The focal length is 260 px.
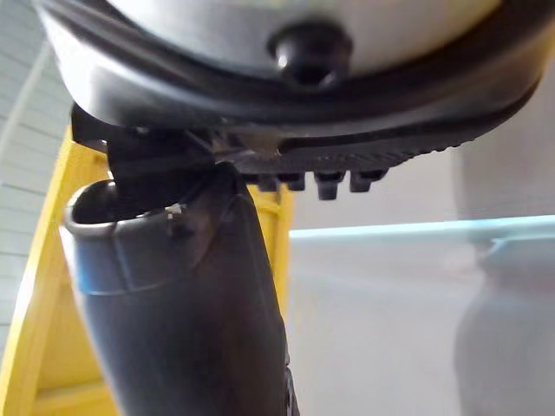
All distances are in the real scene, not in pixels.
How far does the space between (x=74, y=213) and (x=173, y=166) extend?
0.028 m

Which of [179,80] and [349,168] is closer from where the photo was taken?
[179,80]

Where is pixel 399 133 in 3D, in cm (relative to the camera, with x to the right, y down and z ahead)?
(2.9, -1.9, 6.5)

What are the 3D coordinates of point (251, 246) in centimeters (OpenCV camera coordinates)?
(-0.9, 1.1, 7.9)

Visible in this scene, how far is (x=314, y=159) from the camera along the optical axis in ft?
0.283

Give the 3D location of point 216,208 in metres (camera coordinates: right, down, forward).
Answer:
(-0.017, -0.001, 0.068)

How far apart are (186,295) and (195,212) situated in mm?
20

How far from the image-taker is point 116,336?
6.6cm

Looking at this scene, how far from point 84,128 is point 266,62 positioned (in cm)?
5.5

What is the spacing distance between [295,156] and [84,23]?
58 millimetres

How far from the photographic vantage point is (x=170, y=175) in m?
0.071

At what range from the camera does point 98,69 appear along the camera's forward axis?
0.186 feet

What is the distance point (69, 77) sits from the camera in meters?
0.062

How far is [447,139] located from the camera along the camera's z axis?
6.8 cm

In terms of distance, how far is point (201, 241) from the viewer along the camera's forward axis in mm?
61

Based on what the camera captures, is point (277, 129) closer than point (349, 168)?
Yes

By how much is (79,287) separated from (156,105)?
4.8cm

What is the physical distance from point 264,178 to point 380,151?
47 millimetres

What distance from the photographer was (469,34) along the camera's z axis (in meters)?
0.048

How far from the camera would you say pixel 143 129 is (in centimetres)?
7.1

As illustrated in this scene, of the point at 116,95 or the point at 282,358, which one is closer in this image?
the point at 116,95
